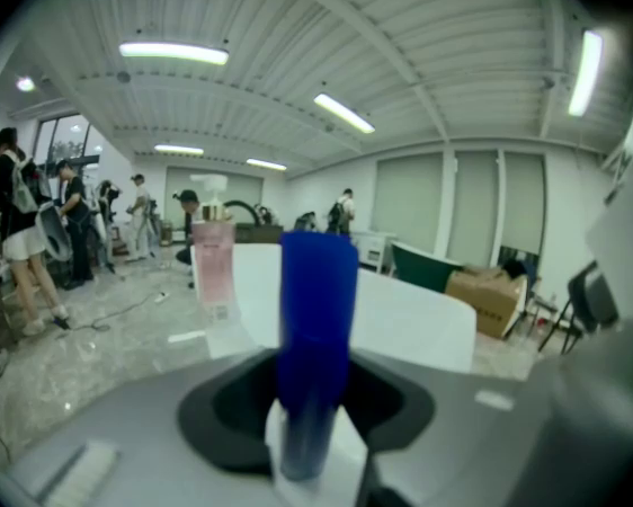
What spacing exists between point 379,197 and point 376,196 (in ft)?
0.22

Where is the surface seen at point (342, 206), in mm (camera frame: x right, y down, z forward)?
(481, -848, 3028)

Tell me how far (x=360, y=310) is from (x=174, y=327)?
1280 millimetres

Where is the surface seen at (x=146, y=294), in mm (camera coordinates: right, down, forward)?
(-1724, 398, 1233)

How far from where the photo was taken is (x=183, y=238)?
429.7cm

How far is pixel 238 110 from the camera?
8.109ft

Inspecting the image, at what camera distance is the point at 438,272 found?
2.30 m

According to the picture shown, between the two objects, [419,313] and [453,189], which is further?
[453,189]

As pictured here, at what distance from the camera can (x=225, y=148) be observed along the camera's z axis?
364.6 centimetres

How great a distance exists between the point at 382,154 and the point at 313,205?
7.994 feet

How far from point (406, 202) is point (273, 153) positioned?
11.767 feet

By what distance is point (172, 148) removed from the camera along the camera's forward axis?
2.86 metres

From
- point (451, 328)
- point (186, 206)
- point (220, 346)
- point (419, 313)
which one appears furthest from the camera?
point (186, 206)

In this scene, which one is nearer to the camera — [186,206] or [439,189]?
[186,206]

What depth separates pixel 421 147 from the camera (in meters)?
2.90

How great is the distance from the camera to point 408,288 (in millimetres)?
629

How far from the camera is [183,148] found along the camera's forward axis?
297.8cm
